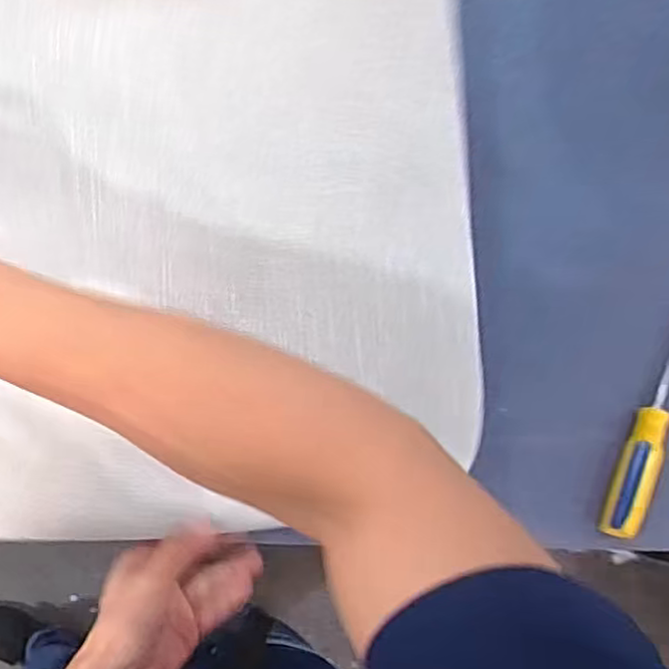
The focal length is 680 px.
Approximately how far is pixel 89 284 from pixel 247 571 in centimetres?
24.3

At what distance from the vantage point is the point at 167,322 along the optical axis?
0.987 ft

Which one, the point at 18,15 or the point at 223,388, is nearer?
the point at 223,388

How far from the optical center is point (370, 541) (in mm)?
270

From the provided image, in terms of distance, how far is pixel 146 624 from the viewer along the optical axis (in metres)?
0.406

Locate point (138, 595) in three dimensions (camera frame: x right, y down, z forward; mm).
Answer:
(-126, 170, 411)

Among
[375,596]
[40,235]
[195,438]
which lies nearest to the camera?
[375,596]

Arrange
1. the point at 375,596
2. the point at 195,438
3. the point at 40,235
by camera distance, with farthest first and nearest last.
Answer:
the point at 40,235 → the point at 195,438 → the point at 375,596

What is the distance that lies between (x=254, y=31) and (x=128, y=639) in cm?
41.9

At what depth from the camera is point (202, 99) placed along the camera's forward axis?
502 mm

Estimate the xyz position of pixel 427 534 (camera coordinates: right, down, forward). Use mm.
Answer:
(34, 79, 270)

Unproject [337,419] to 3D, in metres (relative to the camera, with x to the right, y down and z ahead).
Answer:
(0.000, 0.037, 0.296)

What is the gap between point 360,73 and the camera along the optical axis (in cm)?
52.2

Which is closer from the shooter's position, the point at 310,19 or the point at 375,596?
the point at 375,596

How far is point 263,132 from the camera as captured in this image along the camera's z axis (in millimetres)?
507

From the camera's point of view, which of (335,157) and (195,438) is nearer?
(195,438)

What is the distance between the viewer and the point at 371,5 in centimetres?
52.8

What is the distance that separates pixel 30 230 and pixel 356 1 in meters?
0.271

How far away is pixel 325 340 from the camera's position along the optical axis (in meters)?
0.491

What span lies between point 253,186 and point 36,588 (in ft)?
3.264

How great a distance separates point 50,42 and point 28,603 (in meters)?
1.026

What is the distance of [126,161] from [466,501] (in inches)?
13.39

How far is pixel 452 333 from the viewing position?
20.37 inches
